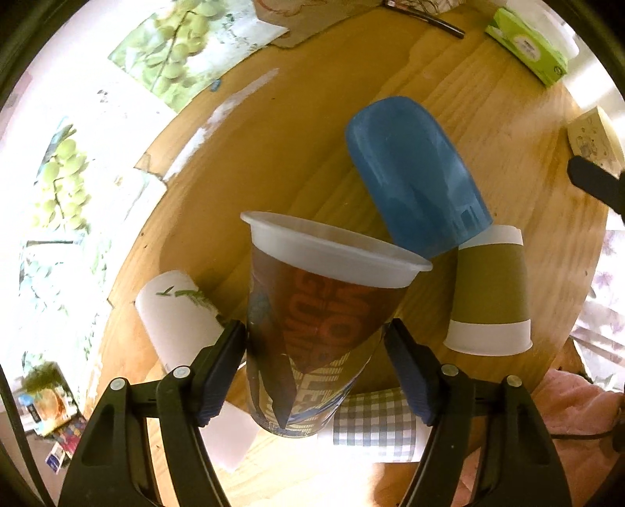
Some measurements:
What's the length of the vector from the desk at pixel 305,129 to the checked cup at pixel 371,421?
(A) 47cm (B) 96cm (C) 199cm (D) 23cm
(D) 23cm
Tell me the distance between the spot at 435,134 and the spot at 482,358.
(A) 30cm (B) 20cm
(B) 20cm
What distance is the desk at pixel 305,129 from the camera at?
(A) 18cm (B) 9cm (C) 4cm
(A) 18cm
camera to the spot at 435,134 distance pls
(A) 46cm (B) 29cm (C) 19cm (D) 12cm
(D) 12cm
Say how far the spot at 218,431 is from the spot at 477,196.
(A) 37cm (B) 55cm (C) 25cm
(C) 25cm
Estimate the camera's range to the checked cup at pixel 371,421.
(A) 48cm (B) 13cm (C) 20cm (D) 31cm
(B) 13cm
